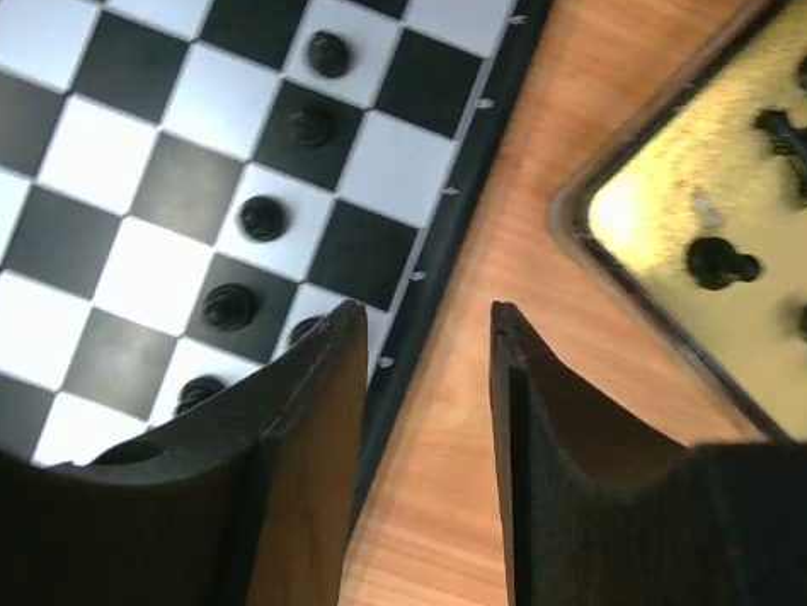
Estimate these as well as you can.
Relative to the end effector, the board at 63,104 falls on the left.
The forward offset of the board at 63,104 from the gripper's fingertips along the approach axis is 11 cm.
